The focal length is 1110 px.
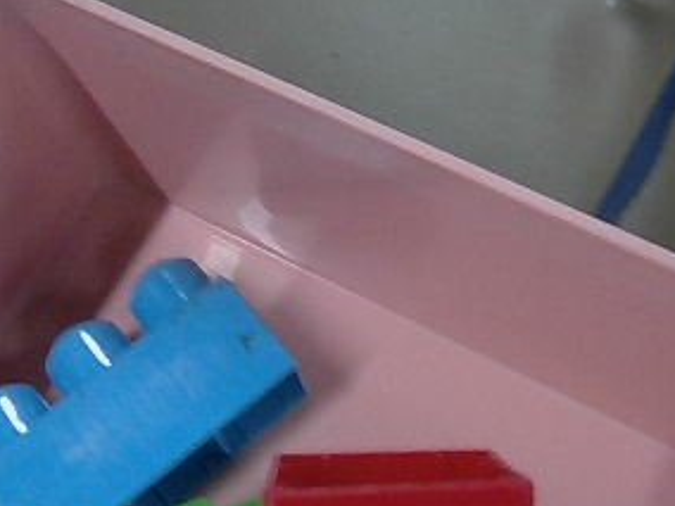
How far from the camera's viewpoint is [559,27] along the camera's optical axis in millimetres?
402

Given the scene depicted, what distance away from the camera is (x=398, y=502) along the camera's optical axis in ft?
0.40

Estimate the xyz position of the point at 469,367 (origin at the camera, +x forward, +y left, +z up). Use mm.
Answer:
(352, -42, -36)

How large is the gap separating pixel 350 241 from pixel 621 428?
10.1 centimetres

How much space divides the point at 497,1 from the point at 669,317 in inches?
6.90

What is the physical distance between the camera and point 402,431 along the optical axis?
0.34 metres

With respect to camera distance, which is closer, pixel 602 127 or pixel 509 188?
pixel 509 188

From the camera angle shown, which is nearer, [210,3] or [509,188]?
[509,188]

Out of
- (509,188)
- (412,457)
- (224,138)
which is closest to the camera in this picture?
(412,457)

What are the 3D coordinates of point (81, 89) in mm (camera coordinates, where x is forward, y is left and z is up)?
(336, 78, 50)

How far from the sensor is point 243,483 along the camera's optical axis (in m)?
0.34

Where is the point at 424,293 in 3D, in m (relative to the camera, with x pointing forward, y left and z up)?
(0.336, -0.026, -0.012)

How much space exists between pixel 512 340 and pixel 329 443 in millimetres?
66

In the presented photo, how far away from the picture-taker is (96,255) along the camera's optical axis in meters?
0.38

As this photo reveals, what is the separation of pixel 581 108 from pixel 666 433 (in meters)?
0.12

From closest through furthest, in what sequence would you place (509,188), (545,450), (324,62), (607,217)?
(509,188) → (545,450) → (607,217) → (324,62)

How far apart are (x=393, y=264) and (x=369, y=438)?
5.7cm

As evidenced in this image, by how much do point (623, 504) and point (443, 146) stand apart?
135mm

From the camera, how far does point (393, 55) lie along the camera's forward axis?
1.325 ft

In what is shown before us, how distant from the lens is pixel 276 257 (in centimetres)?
37.1

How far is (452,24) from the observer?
0.41 m

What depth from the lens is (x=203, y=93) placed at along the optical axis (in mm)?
299

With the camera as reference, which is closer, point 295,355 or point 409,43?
point 295,355
